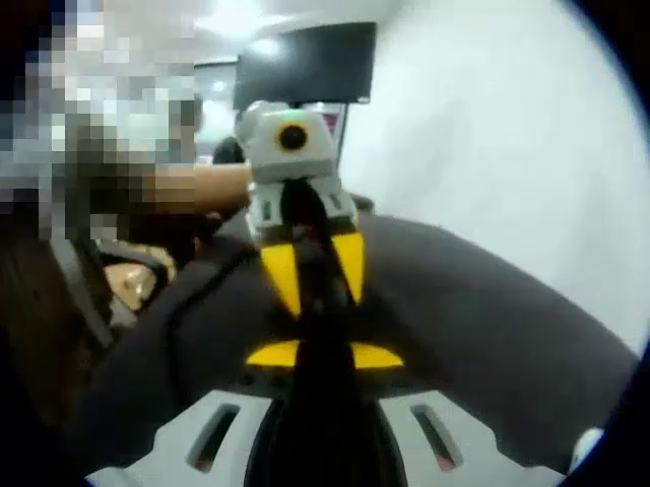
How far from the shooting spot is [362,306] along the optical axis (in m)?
0.18

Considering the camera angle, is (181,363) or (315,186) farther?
(315,186)

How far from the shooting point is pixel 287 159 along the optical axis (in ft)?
0.60

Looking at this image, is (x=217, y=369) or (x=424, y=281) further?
(x=424, y=281)

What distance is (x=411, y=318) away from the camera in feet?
0.57

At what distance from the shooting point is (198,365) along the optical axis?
0.09 metres

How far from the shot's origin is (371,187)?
1.54 m

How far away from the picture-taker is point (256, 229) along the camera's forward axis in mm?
160

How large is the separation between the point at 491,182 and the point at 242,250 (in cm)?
72.9

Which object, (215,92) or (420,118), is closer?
(420,118)

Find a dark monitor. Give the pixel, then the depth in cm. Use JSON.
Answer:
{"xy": [305, 63], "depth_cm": 60.5}

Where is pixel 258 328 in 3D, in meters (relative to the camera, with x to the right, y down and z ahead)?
(-0.047, 0.058, 0.137)

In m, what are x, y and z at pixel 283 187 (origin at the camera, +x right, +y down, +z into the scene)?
(-0.040, -0.056, 0.198)

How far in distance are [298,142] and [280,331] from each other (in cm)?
15.5

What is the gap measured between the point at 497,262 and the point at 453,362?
45.2 cm

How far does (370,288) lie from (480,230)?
0.60 meters

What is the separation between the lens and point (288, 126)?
16.2cm

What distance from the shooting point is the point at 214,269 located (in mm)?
204
